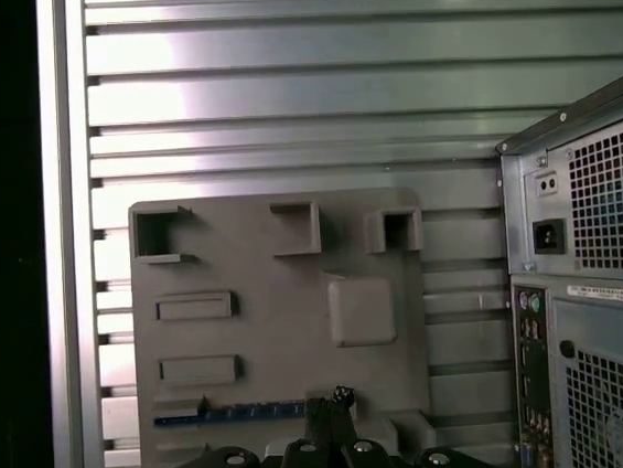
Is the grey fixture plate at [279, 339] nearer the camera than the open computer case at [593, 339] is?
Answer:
Nope.
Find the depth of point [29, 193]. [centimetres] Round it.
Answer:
110 centimetres from the camera.
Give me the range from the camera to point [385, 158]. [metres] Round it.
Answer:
Roughly 0.34 metres.
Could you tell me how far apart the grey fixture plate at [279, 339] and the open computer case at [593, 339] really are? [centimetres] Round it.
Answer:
I get 20 centimetres.
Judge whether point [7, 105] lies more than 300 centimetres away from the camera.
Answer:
Nope.
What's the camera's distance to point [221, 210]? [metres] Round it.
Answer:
It's 0.33 metres away.
